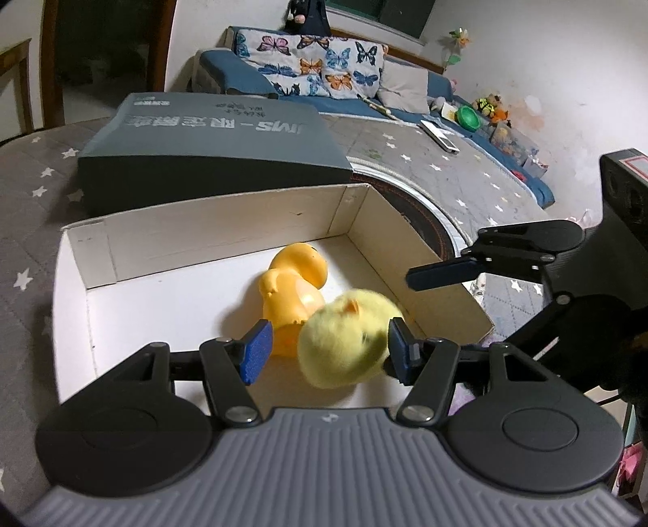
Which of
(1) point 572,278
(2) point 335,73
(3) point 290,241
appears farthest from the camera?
(2) point 335,73

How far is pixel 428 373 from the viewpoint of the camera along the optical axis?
7.8cm

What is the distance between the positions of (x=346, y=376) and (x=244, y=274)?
148 mm

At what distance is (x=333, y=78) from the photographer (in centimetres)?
179.3

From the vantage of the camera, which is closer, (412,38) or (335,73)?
(335,73)

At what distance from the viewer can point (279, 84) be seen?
5.117 ft

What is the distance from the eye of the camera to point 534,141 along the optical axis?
222.2 centimetres

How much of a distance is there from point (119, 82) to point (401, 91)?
9.052 feet

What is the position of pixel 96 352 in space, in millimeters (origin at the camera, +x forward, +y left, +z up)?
(162, 165, -69)

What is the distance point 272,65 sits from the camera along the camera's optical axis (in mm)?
1528

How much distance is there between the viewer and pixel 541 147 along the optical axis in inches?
86.02

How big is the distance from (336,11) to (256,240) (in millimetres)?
2829

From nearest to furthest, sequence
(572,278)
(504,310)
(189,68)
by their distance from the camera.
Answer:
(572,278) < (504,310) < (189,68)

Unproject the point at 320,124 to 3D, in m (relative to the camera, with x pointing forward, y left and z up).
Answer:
(0.361, 0.009, 0.166)

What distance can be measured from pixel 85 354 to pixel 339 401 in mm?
183

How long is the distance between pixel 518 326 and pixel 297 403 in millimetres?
288

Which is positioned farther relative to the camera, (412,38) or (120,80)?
(412,38)

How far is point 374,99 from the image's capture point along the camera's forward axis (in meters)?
2.10

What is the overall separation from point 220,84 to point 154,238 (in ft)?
3.84

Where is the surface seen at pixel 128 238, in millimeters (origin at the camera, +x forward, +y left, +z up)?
(193, 149, 13)

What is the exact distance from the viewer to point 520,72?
2093 mm

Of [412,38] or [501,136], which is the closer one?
[501,136]

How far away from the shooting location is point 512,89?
2.23 m
